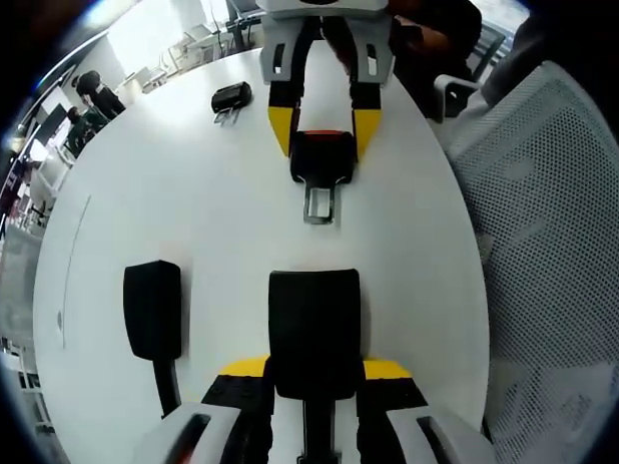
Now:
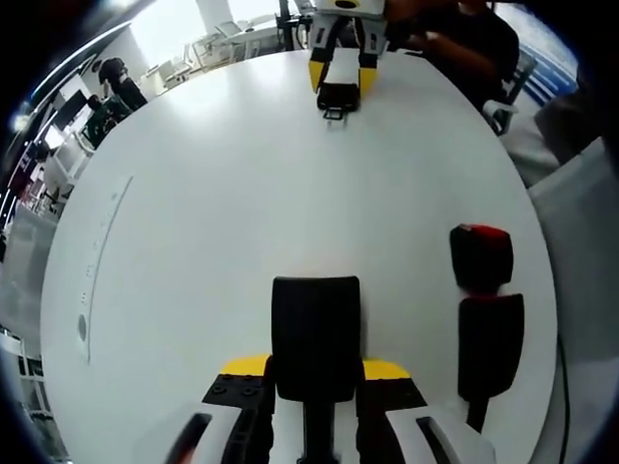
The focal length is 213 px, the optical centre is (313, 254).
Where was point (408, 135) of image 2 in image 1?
hidden
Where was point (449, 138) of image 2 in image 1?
[332, 114]
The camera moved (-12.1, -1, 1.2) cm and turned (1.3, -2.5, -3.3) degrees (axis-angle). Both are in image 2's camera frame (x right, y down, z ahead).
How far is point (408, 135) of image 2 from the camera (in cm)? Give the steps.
In image 1: hidden, so can't triangulate
Depth by eye ≈ 18.7 cm
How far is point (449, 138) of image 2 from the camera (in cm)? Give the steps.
In image 1: (332, 114)
Lens distortion: too large to triangulate
Depth by eye ≈ 18.3 cm
